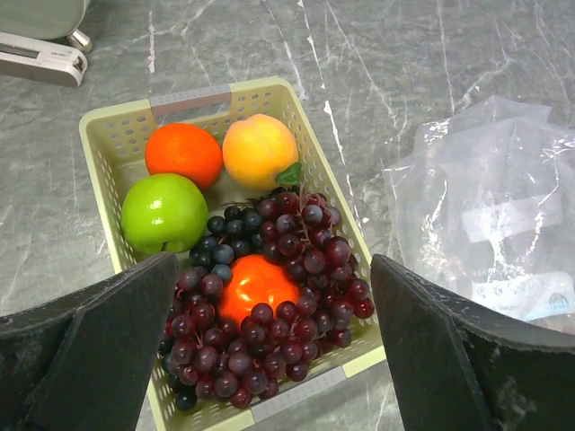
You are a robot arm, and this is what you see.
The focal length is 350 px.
Give me the range from the camera to the spot at pixel [459, 61].
Answer: Around 56.4cm
Looking at this photo, what's the depth of the spot at pixel [393, 284]?
Answer: Around 12.0cm
From where this photo was taken, how far away is the spot at pixel [357, 296]?
Answer: Around 31.5cm
Please tell me the depth of the spot at pixel [457, 145] as seen from the camera.
Answer: Around 44.4cm
which is deeper the spot at pixel [419, 60] or the spot at pixel [447, 401]
Answer: The spot at pixel [419, 60]
In this picture, how far from the camera is the spot at pixel [146, 249]?
Answer: Around 31.9cm
Measure the spot at pixel [357, 296] to the spot at pixel [393, 284], straight line.
Answer: Around 20.3cm
Give the 3D distance separating the spot at pixel [419, 60] and the spot at pixel [457, 145].
Answer: Around 18.5cm
